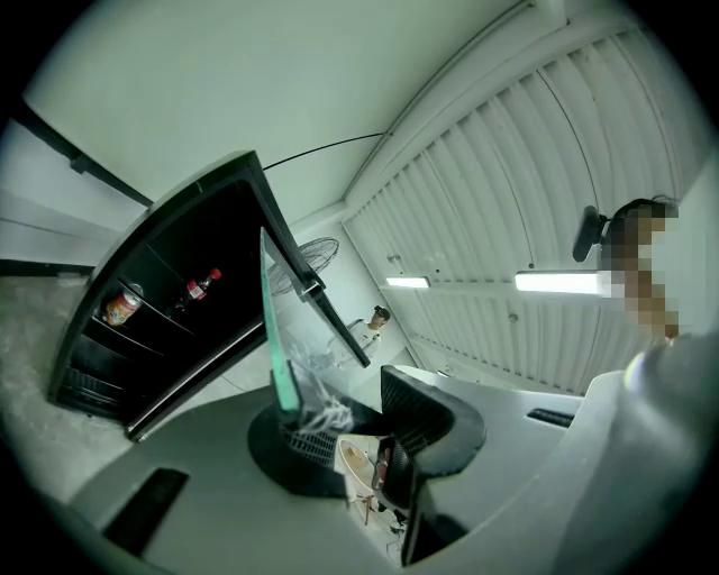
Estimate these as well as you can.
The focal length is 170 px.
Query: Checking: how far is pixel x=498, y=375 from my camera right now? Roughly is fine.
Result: 8 ft
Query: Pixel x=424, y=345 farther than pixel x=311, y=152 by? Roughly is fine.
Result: 9 ft
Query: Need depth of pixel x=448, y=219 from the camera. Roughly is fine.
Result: 6 ft
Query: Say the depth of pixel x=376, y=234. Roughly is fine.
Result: 10 ft
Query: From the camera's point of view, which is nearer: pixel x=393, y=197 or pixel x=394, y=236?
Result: pixel x=393, y=197
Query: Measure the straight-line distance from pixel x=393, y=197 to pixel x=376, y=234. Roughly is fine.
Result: 3 ft
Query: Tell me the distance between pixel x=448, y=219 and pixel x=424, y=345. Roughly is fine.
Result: 11 ft
